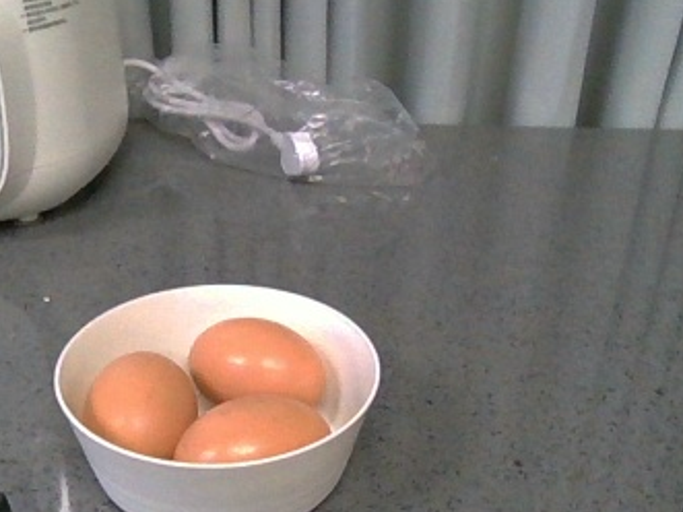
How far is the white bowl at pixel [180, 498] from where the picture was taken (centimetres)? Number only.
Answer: 26.7
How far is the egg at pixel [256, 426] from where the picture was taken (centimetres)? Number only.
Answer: 27.7
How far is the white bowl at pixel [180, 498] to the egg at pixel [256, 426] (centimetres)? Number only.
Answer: 3.5
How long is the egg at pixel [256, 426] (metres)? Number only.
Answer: 0.051
